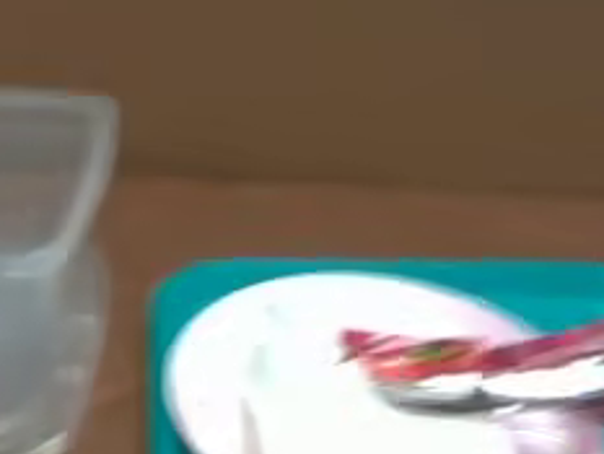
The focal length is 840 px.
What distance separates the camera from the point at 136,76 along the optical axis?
584 millimetres

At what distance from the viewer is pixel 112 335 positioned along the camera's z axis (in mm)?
432

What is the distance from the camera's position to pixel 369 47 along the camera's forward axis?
1.953ft

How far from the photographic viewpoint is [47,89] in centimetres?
58.2

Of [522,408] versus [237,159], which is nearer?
[522,408]

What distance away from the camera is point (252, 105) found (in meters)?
0.60

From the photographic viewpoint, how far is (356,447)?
0.36 metres

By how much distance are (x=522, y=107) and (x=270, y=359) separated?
12.38 inches

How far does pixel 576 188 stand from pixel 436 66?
0.15m

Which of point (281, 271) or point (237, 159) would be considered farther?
point (237, 159)

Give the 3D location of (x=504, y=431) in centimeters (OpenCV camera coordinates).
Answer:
(7.9, 8.3, 35.8)

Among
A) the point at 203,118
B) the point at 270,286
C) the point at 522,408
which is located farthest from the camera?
the point at 203,118

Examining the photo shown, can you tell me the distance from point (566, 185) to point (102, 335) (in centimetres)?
38.4

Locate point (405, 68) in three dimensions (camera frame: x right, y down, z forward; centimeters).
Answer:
(6.8, -10.9, 60.5)

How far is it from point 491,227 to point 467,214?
21mm

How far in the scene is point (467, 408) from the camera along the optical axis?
1.186ft

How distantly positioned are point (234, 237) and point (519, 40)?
0.24 metres

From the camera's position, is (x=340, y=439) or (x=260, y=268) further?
(x=260, y=268)

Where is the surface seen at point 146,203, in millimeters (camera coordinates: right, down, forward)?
(-109, -16, 575)

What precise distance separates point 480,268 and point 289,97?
188 millimetres

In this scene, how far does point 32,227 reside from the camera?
458 mm

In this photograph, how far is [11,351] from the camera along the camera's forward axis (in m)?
0.32

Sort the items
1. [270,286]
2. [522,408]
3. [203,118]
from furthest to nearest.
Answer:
1. [203,118]
2. [270,286]
3. [522,408]
